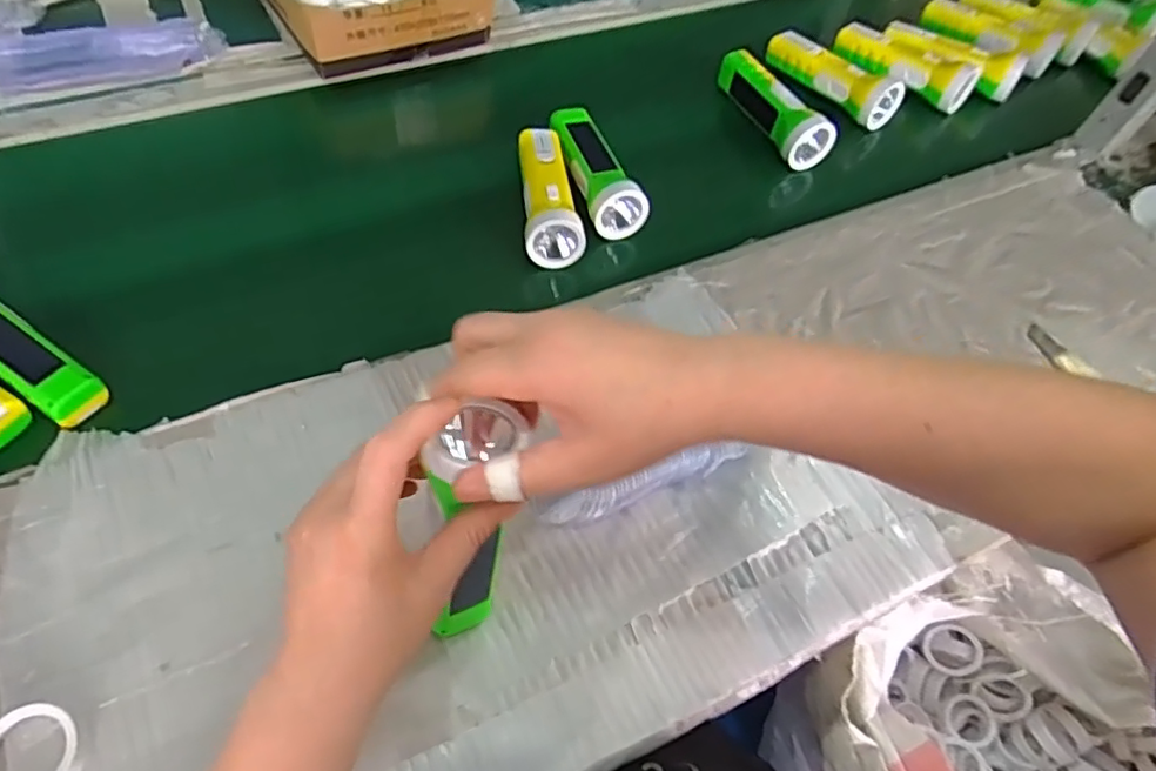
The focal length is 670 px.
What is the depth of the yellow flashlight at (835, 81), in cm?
74.1
